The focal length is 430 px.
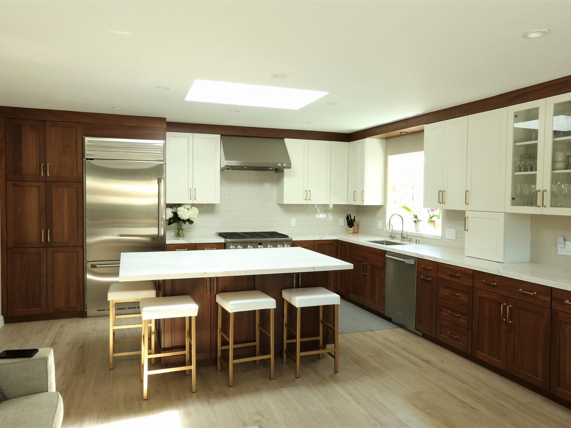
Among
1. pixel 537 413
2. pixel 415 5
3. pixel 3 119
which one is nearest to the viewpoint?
pixel 415 5

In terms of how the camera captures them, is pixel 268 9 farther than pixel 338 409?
No

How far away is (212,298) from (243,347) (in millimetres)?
578

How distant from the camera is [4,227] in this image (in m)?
4.95

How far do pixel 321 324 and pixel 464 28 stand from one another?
8.89 feet

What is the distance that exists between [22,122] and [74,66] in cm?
226

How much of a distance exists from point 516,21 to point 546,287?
194 centimetres

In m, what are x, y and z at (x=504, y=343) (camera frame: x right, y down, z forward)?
(1.82, 1.08, 3.50)

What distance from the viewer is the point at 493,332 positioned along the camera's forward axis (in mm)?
3604

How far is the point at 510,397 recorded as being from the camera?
3205 millimetres

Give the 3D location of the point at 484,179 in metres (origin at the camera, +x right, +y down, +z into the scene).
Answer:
(1.88, -0.33, 3.97)

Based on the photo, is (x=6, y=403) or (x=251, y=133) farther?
(x=251, y=133)

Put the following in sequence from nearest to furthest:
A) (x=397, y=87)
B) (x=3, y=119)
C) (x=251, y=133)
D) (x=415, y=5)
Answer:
(x=415, y=5) < (x=397, y=87) < (x=3, y=119) < (x=251, y=133)

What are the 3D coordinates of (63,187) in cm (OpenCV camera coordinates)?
(-266, -32, 516)

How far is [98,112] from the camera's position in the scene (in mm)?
5137

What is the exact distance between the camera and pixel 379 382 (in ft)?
11.4

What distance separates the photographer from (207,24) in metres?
2.40

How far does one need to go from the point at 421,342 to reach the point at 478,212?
4.85 ft

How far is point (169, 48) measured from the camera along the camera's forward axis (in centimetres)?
280

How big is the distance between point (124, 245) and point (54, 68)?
100 inches

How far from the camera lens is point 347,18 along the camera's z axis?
2.27m

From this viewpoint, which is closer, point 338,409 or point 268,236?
point 338,409

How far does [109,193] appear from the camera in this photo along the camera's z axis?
527cm
